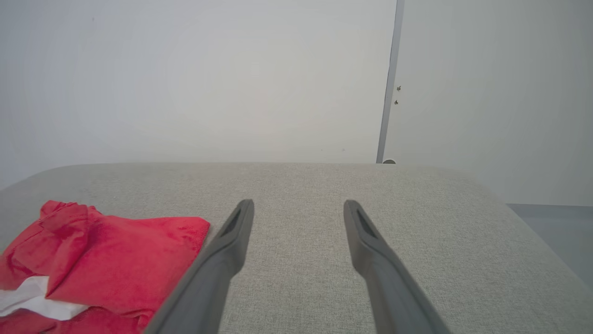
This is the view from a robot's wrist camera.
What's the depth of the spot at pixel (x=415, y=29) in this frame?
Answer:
about 23.1 inches
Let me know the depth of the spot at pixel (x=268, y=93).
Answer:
about 25.2 inches
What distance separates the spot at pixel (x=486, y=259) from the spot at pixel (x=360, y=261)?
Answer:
about 11.0 inches
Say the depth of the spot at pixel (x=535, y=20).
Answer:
about 21.7 inches
